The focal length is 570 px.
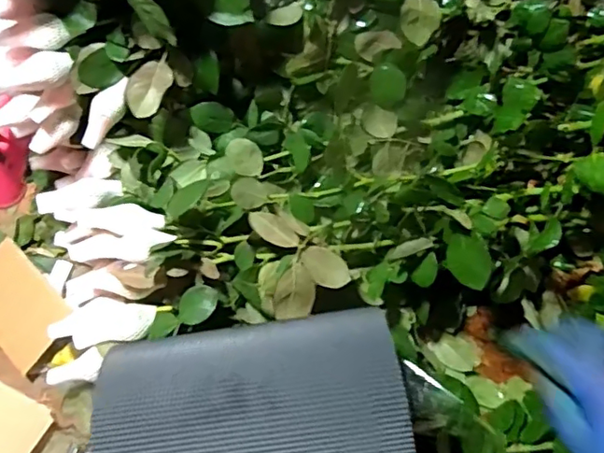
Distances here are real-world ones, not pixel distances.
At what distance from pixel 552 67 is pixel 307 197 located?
0.28 meters

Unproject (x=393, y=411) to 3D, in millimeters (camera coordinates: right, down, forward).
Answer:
(58, 118, 393)

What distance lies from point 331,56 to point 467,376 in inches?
13.97

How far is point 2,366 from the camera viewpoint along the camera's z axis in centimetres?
59.2

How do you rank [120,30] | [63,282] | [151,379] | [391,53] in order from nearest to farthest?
[151,379]
[120,30]
[391,53]
[63,282]

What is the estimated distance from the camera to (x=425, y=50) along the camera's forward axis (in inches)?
21.73

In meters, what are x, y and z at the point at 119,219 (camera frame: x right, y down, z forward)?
(-0.183, -0.009, 0.554)

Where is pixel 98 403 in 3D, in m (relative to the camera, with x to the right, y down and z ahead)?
(-0.142, 0.119, 0.399)

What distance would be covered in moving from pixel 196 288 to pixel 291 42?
0.26m

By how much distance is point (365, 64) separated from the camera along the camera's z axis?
582 mm

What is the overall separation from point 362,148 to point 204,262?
194mm

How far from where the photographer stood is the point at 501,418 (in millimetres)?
575

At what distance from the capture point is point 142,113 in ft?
1.69

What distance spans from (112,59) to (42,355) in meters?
0.31

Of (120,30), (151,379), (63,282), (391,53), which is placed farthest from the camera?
(63,282)

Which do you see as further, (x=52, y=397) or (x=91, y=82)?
(x=52, y=397)

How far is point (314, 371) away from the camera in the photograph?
0.40 metres

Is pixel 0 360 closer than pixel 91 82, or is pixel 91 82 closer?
pixel 91 82

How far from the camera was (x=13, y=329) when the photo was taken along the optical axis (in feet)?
1.98

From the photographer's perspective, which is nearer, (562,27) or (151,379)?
(151,379)

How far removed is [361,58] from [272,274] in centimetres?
24.7

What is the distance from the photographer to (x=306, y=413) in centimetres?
39.7

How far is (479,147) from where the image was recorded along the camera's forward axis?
23.02 inches
